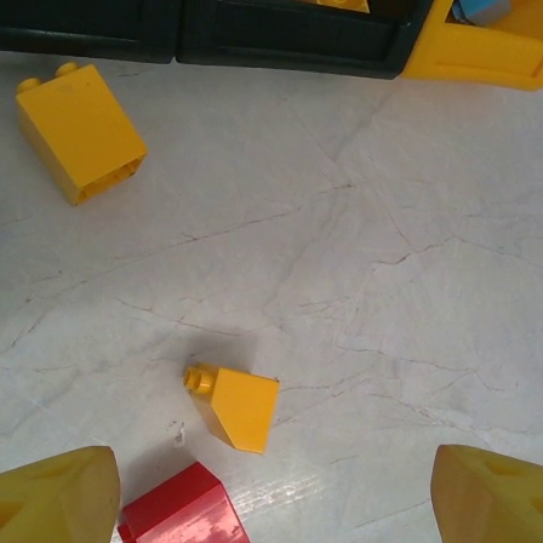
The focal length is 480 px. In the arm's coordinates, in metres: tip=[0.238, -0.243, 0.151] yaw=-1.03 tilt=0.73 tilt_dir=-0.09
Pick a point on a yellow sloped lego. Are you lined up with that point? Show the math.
Yellow sloped lego: at (235, 406)
Going straight down, the gripper lands at: (132, 403)
Gap right in the image ~ 0.036 m
Gap up in the image ~ 0.001 m
Image right, in the arm's axes = (cos(yaw), sin(yaw)) = (cos(-1.03), sin(-1.03)) = (0.515, -0.857)
Image up, in the arm's axes = (-sin(yaw), cos(yaw)) = (0.857, 0.515)
Move = gap right * image right + gap up * image up = 0.036 * (0.515, -0.857) + 0.001 * (0.857, 0.515) = (0.019, -0.030) m
Target = tip + move = (0.238, -0.243) + (0.019, -0.030) = (0.257, -0.273) m
Length of the move = sqrt(0.019**2 + (-0.030)**2) = 0.036 m
Lined up (within 0.02 m)? 0.036 >= 0.02, so no
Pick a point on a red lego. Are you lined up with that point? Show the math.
Red lego: at (183, 529)
Going straight down, the gripper lands at: (132, 403)
Gap right in the image ~ 0.014 m
Gap up in the image ~ -0.046 m
Image right, in the arm's axes = (cos(yaw), sin(yaw)) = (cos(-1.03), sin(-1.03)) = (0.515, -0.857)
Image up, in the arm's axes = (-sin(yaw), cos(yaw)) = (0.857, 0.515)
Move = gap right * image right + gap up * image up = 0.014 * (0.515, -0.857) + (-0.046) * (0.857, 0.515) = (-0.032, -0.036) m
Target = tip + move = (0.238, -0.243) + (-0.032, -0.036) = (0.206, -0.279) m
Length of the move = sqrt((-0.032)**2 + (-0.036)**2) = 0.048 m
Lined up (within 0.02 m)? 0.048 >= 0.02, so no
